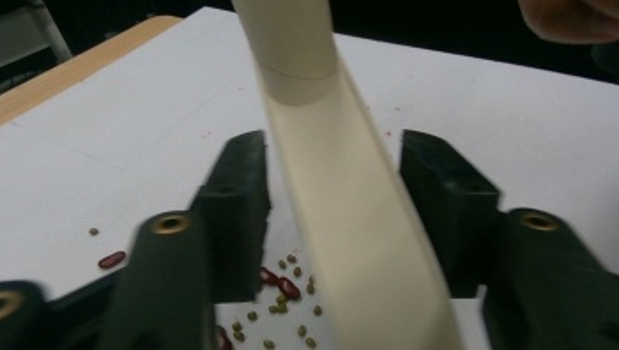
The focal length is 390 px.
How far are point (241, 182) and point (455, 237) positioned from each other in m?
0.048

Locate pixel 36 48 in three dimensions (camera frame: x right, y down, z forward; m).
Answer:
(-1.084, -0.501, 1.539)

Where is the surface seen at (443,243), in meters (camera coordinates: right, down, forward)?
(0.030, 0.016, 0.086)

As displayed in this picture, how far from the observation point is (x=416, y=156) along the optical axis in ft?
0.323

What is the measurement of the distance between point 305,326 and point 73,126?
28.6 cm

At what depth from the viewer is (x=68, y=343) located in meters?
0.064

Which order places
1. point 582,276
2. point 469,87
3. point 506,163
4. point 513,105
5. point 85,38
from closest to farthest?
1. point 582,276
2. point 506,163
3. point 513,105
4. point 469,87
5. point 85,38

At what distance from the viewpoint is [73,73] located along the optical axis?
17.90 inches

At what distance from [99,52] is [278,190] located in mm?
367

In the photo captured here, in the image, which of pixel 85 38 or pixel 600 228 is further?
pixel 85 38

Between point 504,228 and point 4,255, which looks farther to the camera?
point 4,255

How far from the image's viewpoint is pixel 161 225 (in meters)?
0.079

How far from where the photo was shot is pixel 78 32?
159.4 cm

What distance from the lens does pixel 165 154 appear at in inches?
12.30

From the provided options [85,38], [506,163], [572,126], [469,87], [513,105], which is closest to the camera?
[506,163]

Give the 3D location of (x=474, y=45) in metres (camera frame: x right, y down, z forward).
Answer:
(0.237, -0.186, 0.552)

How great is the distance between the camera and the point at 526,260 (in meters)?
0.068

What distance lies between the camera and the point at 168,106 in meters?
0.364

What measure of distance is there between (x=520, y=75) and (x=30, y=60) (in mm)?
1808

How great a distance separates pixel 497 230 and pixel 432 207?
0.59 inches

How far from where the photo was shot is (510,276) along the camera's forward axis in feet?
0.235

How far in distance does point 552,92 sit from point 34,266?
0.434 metres

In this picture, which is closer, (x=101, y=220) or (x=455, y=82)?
(x=101, y=220)
